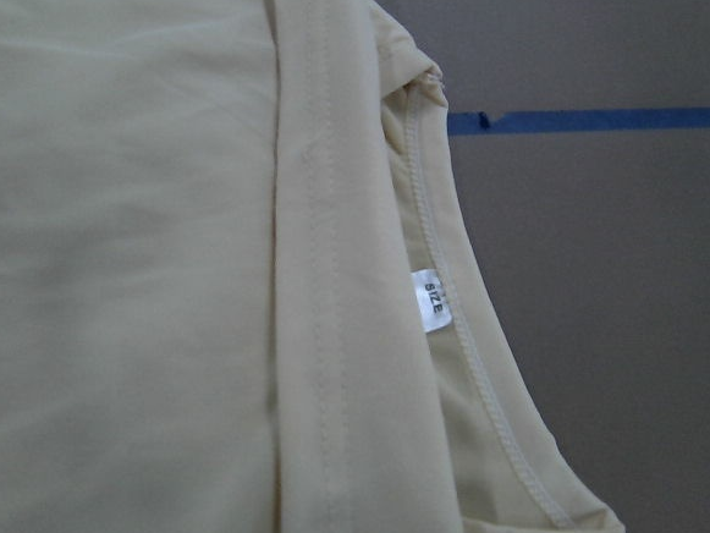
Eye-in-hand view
**how far away is the spot at (455,103) from the camera in this shot
Answer in a sentence.**
The spot at (455,103) has a depth from the camera of 223 mm.

**How much larger is the depth of the spot at (406,218) than that of the spot at (319,477)? Answer in a sentence.**
The depth gap between the spot at (319,477) and the farther spot at (406,218) is 43 mm.

**What's the spatial distance between the spot at (319,477) and the spot at (59,496)? Reply in plain English.**
Straight-line distance, the spot at (319,477) to the spot at (59,496): 67 mm.

**Say the depth of the spot at (59,496). Answer in a sentence.**
From where the picture was taken, the spot at (59,496) is about 146 mm away.

